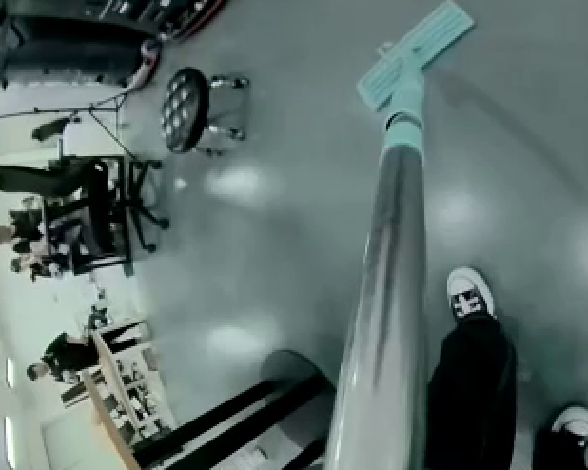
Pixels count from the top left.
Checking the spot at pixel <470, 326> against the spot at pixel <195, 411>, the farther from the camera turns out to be the spot at pixel <195, 411>.
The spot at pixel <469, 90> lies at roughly 62.7 cm from the camera.
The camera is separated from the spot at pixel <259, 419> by 85.6 cm.
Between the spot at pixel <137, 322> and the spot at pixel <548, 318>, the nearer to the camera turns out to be the spot at pixel <548, 318>.
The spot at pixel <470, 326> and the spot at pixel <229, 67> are 141.7 cm apart.
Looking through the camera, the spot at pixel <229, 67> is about 132.0 cm away.
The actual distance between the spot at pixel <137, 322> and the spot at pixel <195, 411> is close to 133.0 cm.
